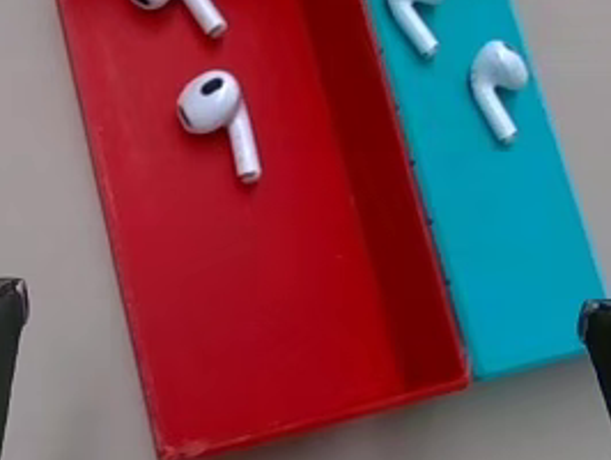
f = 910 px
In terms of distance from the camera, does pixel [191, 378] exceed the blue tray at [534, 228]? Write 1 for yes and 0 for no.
0
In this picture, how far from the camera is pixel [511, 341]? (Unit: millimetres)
258 mm from the camera.
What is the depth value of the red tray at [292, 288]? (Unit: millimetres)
239 mm from the camera.
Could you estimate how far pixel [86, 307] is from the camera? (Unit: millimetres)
About 220 mm from the camera.
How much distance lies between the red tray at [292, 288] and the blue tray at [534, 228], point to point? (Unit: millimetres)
I'd say 80 mm.
